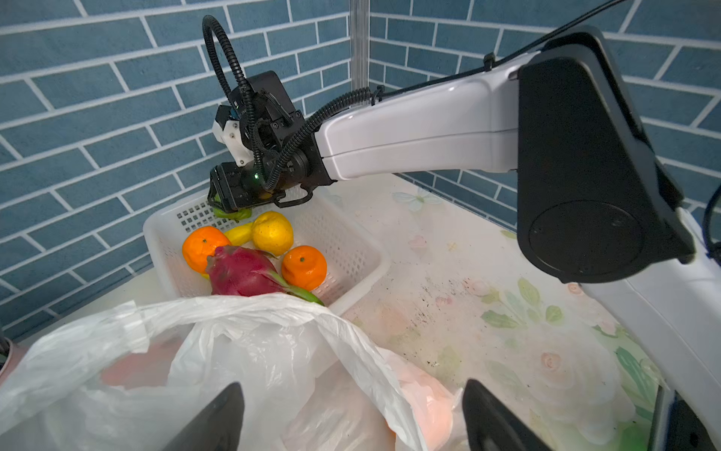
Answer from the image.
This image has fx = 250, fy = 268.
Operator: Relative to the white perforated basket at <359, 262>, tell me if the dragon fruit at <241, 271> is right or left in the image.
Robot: left
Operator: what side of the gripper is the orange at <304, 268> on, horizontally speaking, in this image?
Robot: left
